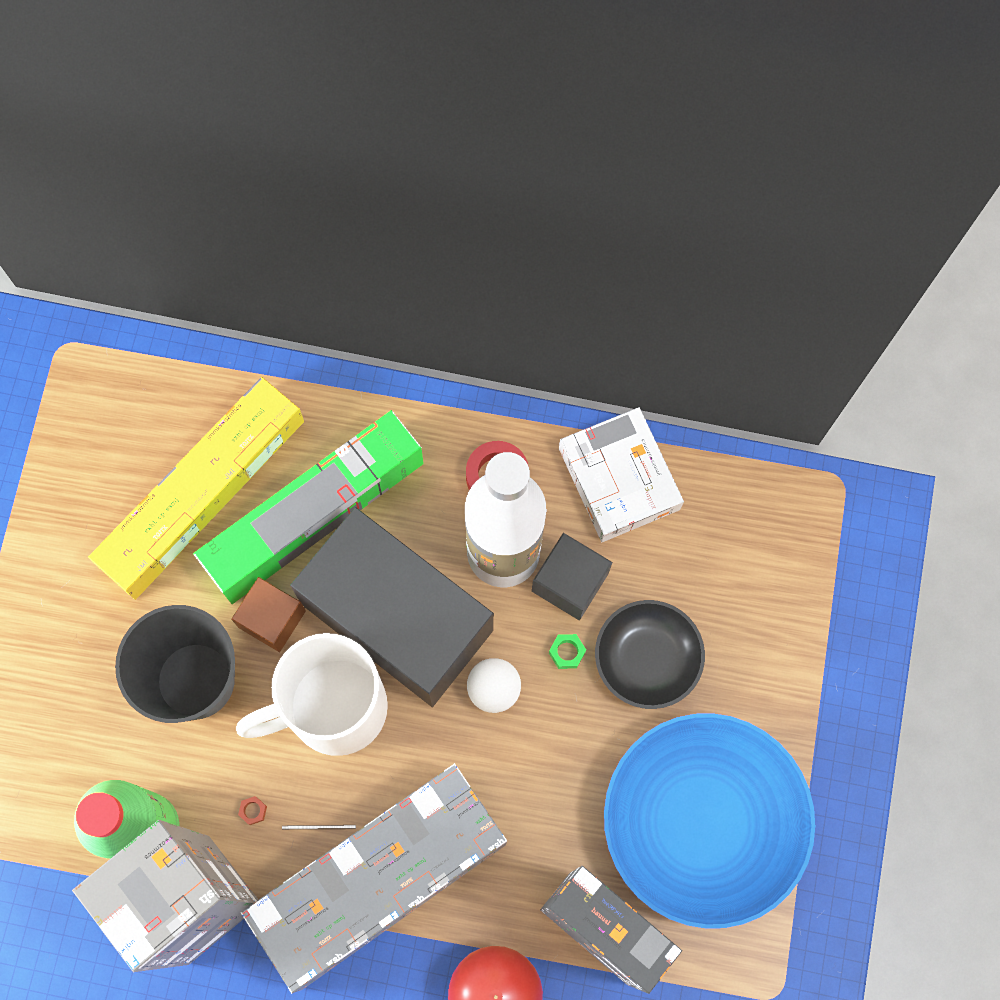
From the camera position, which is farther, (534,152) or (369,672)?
(534,152)

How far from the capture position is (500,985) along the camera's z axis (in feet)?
3.725

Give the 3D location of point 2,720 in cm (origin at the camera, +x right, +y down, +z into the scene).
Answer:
(-39.6, 17.6, 124.6)

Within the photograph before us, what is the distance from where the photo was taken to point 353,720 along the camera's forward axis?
1245mm

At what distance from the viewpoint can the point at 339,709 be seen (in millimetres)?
1247

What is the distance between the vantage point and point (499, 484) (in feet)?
3.481

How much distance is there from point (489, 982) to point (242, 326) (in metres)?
1.146

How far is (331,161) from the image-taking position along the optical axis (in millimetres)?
1548

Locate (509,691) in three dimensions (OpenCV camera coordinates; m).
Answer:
(0.007, 0.149, 1.218)

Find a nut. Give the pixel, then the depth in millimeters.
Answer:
[246, 804], 1222 millimeters

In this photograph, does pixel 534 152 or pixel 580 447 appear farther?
pixel 534 152

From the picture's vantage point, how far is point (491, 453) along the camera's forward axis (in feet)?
4.229

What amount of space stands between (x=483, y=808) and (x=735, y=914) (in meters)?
0.208

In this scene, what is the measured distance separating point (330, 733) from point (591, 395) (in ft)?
2.967

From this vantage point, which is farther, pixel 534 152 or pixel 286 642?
pixel 534 152

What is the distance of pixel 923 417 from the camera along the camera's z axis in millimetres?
2065

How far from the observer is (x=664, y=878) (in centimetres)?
120.7

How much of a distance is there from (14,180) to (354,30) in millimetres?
619
